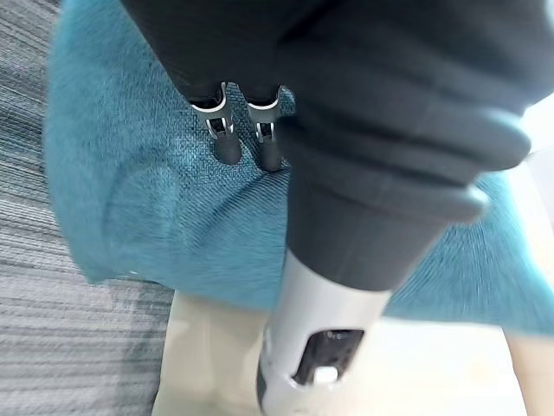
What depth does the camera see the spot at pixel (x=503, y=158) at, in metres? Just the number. 0.052
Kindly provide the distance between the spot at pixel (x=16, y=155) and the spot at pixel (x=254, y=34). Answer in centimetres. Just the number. 62.2
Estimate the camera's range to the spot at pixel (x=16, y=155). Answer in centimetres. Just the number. 47.1
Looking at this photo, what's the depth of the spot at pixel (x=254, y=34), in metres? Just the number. 0.058
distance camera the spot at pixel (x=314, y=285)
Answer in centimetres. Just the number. 6.5
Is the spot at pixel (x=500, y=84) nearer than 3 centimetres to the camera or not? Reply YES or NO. NO
